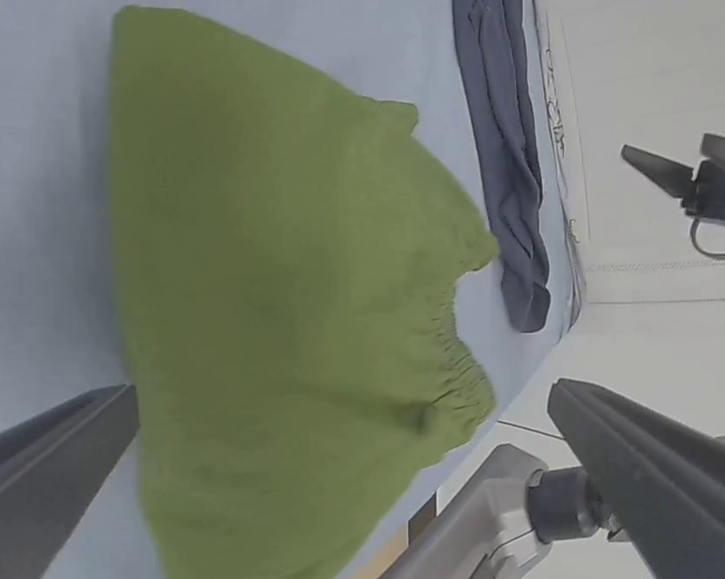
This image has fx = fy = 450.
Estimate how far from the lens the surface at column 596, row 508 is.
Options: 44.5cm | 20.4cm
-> 44.5cm
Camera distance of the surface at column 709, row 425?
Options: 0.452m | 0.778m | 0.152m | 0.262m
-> 0.778m
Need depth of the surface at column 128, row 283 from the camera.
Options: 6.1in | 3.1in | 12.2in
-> 6.1in
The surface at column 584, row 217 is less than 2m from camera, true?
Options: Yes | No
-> Yes
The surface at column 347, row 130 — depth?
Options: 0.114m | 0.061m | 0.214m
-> 0.214m
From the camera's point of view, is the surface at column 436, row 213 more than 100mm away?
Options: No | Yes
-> Yes
